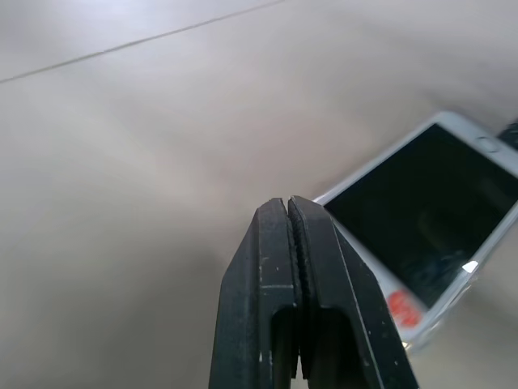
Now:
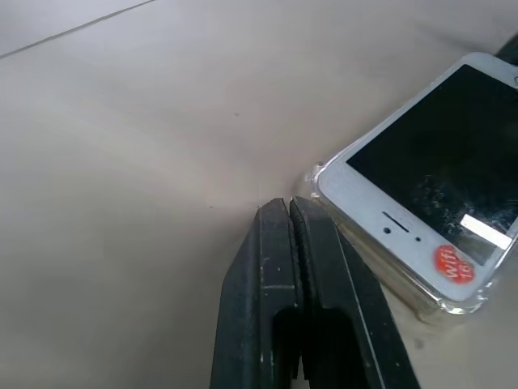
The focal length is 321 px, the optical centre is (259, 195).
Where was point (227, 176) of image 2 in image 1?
[213, 197]
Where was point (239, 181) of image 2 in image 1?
[223, 204]
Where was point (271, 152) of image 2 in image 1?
[256, 180]
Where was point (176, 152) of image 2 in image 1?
[172, 171]
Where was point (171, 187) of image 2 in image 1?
[162, 202]
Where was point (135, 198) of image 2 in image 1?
[128, 209]
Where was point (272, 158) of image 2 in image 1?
[256, 186]
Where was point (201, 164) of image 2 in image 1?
[192, 185]
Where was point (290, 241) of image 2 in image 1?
on the gripper
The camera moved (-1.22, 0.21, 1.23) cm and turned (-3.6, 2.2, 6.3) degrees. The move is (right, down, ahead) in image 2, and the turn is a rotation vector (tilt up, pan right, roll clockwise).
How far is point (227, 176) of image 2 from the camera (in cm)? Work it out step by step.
In image 1: (213, 197)
Lens distortion: small
Corrected for the turn = (213, 197) rotated by (3.6, -2.2, -6.3) degrees = (200, 183)
Disparity in x = 200 − 227 = -27 px
Pixels from centre = 200 − 259 = -59 px
Depth = (focal length × move right − pixels from centre × move ahead) ÷ disparity = (321 × (-1.22) − (-59) × 1.23) ÷ (-27) = (-391.62 − (-72.57)) ÷ (-27) = -319.05 ÷ (-27) = 11.8 cm
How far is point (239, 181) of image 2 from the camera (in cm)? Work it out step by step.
In image 1: (223, 204)
Lens distortion: small
Corrected for the turn = (223, 204) rotated by (3.6, -2.2, -6.3) degrees = (211, 188)
Disparity in x = 211 − 239 = -28 px
Pixels from centre = 211 − 259 = -48 px
Depth = (focal length × move right − pixels from centre × move ahead) ÷ disparity = (321 × (-1.22) − (-48) × 1.23) ÷ (-28) = (-391.62 − (-59.04)) ÷ (-28) = -332.58 ÷ (-28) = 11.9 cm
